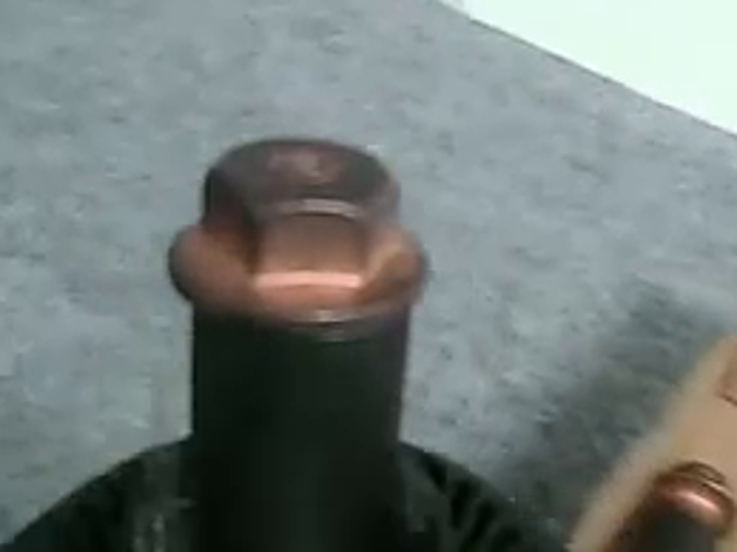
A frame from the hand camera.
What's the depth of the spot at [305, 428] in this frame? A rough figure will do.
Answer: Roughly 4 in.
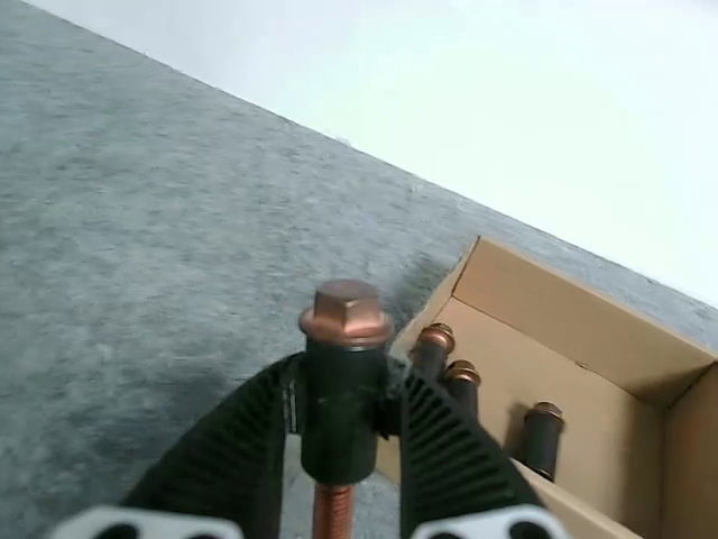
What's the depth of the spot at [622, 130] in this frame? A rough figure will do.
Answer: Roughly 15 in.
